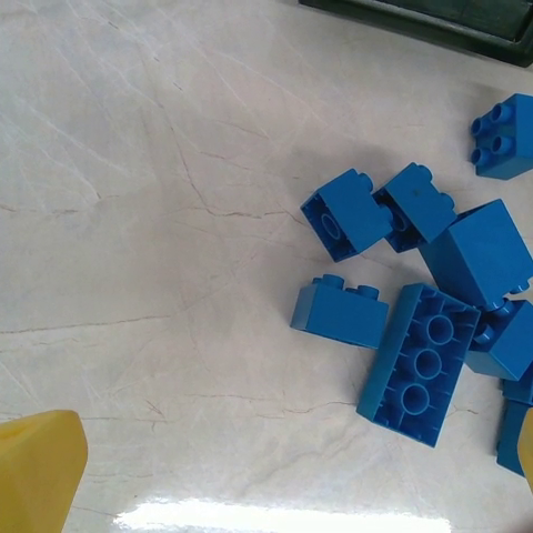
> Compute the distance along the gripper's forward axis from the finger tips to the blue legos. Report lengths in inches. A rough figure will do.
approx. 4 in
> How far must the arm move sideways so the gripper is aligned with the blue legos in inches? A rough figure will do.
right 2 in
